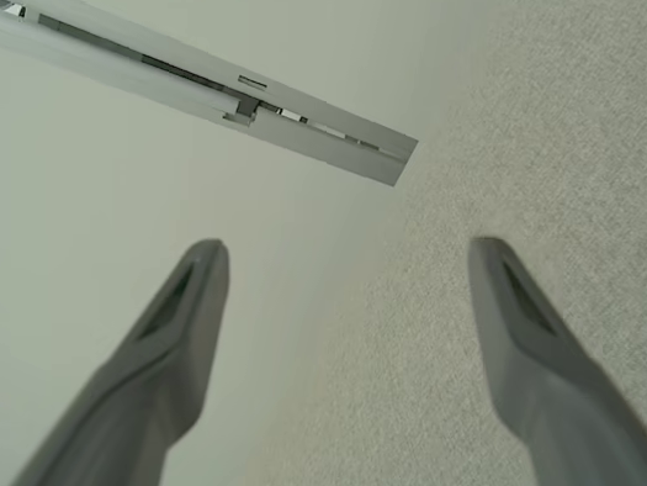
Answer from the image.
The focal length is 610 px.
### Which is the more faraway one, the spot at column 383, row 460 or the spot at column 484, row 63? Reply in plain English.
Comparing how far the spot at column 383, row 460 and the spot at column 484, row 63 are from the camera, the farther is the spot at column 484, row 63.

### Give me the depth of the spot at column 415, row 221. (Unit: inches) Reply in plain English.
Along the camera's viewing axis, the spot at column 415, row 221 is 16.2in out.

### For the log: distance between the spot at column 415, row 221 and the spot at column 513, row 471? (Unit: inches) Reply in plain English.
Measured point to point, the spot at column 415, row 221 and the spot at column 513, row 471 are 7.8in apart.

### In terms of depth, which comes first from the camera: the spot at column 110, row 258 or the spot at column 441, row 323? Reply in plain English.
Between the spot at column 441, row 323 and the spot at column 110, row 258, the nearer to the camera turns out to be the spot at column 441, row 323.

### depth from camera for the spot at column 370, row 381
(Unit: inches) Reply in plain English.
From where the picture was taken, the spot at column 370, row 381 is about 15.6in away.

### Camera-to-spot at column 513, row 471 range? (Unit: inches) Reply in plain English.
The spot at column 513, row 471 appears at a camera distance of 9.6in.

